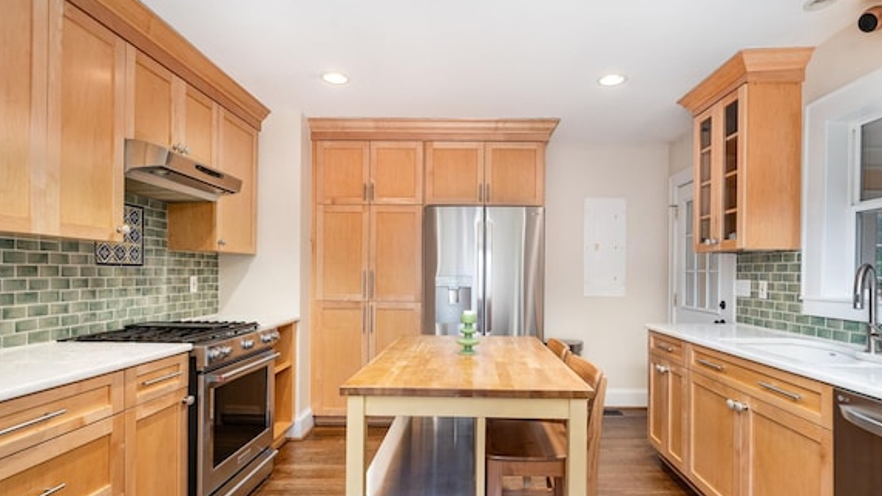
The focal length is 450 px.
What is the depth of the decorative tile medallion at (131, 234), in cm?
250.6
